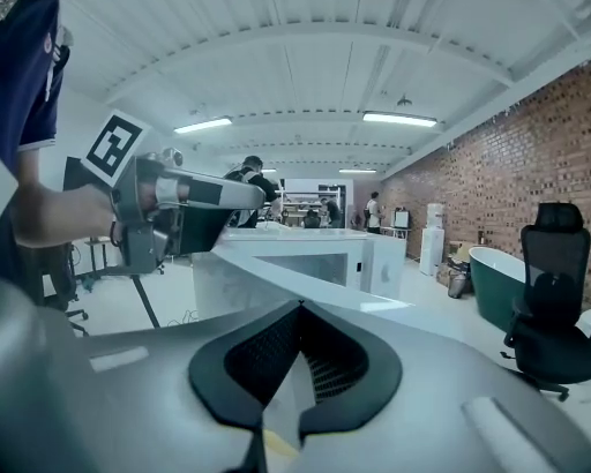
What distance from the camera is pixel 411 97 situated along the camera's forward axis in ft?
6.037

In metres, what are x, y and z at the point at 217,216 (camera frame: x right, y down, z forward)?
(-0.085, -0.021, 0.181)

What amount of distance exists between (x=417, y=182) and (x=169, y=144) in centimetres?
577.1

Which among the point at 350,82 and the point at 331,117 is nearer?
the point at 350,82

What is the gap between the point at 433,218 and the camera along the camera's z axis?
8.248 feet

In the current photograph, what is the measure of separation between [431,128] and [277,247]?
13.075ft

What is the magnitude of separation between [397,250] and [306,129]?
148.89 inches

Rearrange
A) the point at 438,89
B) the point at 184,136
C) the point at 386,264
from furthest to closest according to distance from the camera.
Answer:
the point at 184,136, the point at 438,89, the point at 386,264

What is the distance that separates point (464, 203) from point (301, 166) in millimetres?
3897

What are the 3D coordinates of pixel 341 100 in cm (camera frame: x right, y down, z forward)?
(71.8, -216.0, 225.9)

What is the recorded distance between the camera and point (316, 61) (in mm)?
1493

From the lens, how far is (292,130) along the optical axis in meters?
3.408

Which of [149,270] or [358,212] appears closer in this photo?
[149,270]

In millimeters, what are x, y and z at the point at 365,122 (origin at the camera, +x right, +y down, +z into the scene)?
(1260, -2046, 2632)

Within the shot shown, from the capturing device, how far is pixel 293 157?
4579mm

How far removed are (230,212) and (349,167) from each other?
16.462 feet

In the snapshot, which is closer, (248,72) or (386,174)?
(248,72)

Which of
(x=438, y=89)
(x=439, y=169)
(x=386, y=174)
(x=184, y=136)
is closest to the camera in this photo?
(x=438, y=89)

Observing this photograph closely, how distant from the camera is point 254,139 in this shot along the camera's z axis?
3842mm

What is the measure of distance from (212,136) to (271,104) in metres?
1.971

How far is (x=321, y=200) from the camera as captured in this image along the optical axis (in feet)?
15.894

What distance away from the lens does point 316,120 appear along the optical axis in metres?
2.698

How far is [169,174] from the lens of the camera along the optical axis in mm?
135
